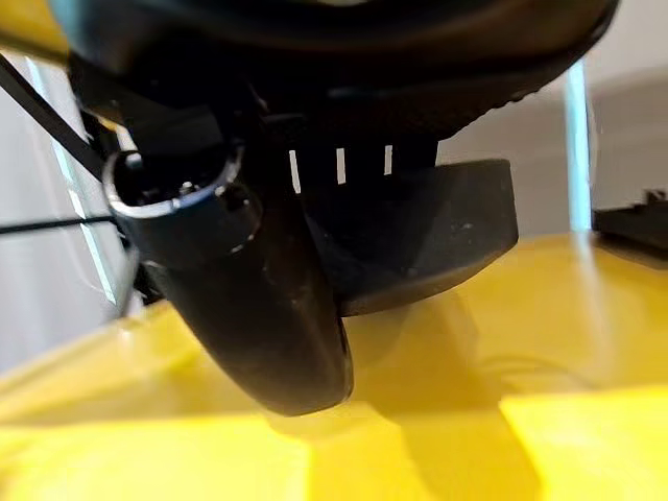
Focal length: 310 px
Is point (228,27) more distant from the camera than 100 millimeters?
[1] Yes
[2] No
Answer: 2
Find the real distance, not the image one, between point (331,360) and point (214,316).
Answer: 28 millimeters
what is distance of point (214,316) to the camera
[1] 61 millimeters
[2] 28 millimeters
Answer: 1
How far off is point (507,224) from whoever took this picture?
[1] 48 millimeters
[2] 80 millimeters
Answer: 2
What's the straight distance from point (219,337) over to point (283,316)?
Answer: 14 millimeters
Determine the distance from point (228,27) to point (507,224).
[1] 73 millimeters
[2] 115 millimeters
Answer: 1
Point (130,153) is how far from the camera?
[1] 111 millimeters
[2] 30 millimeters
[3] 213 millimeters
[4] 58 millimeters
Answer: 4
Give me the depth of point (331,360).
[1] 47 millimeters
[2] 112 millimeters
[3] 73 millimeters
Answer: 3
